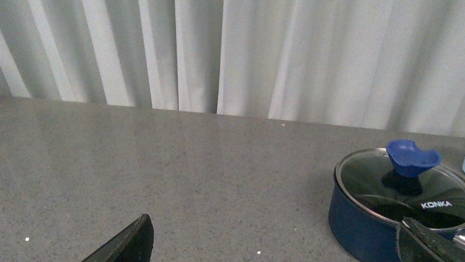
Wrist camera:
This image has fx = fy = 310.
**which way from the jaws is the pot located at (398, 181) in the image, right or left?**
Right.

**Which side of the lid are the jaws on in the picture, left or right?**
Left.

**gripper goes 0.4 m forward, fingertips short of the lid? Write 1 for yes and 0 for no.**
0

